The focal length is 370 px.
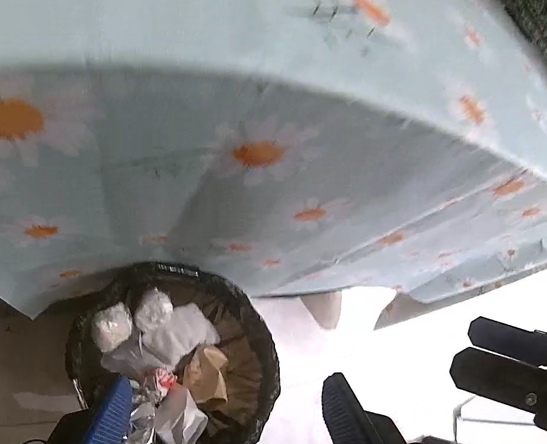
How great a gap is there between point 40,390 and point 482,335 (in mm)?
886

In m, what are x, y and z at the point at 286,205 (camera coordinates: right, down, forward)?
(0.008, -0.010, 0.232)

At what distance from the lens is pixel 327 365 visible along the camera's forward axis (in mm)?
1079

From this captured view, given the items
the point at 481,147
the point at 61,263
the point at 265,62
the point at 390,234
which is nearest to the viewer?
the point at 265,62

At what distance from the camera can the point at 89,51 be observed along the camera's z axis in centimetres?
8.7

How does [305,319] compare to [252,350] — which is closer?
[252,350]

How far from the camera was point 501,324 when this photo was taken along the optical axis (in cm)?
18.2

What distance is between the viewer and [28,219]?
183mm

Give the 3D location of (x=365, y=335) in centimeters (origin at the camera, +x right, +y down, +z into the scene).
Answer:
(32.3, 37.7, 117.9)

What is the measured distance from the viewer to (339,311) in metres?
1.152

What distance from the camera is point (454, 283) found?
26.80 inches

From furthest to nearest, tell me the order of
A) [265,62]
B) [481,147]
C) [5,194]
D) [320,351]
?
1. [320,351]
2. [481,147]
3. [5,194]
4. [265,62]

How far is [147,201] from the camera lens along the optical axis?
20.2cm

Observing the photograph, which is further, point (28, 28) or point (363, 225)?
point (363, 225)

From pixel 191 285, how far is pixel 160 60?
14.59 inches

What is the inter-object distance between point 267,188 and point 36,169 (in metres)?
0.120

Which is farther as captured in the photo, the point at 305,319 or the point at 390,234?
the point at 305,319

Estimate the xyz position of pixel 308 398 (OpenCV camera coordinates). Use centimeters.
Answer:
(11.7, 52.7, 101.5)

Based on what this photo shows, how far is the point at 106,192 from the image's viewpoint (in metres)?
0.177

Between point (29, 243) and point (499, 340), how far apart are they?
0.315 meters

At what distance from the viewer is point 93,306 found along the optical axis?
0.353 meters

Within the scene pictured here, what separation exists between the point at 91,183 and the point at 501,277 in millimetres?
732

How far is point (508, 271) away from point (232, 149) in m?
0.671
